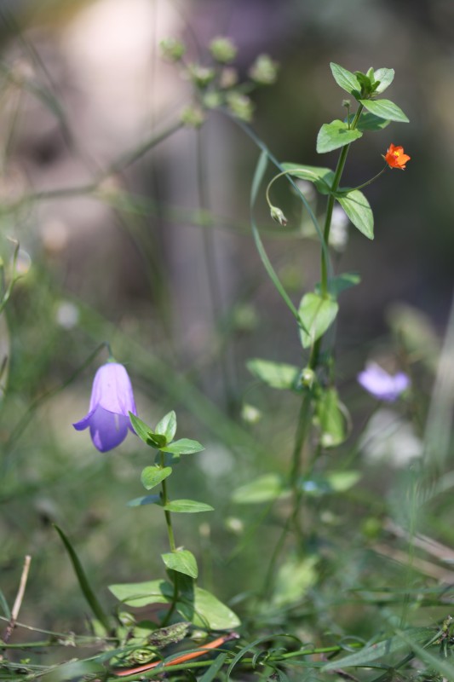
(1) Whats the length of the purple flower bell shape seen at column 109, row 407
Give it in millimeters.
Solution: 20 mm.
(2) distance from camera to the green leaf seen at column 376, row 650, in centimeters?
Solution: That's 21.4 cm.
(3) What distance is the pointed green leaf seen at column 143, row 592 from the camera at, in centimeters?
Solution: I'd estimate 22.9 cm.
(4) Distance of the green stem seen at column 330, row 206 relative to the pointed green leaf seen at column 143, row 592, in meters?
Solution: About 0.090 m apart.
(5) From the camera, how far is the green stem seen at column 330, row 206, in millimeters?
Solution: It's roughly 227 mm from the lens.
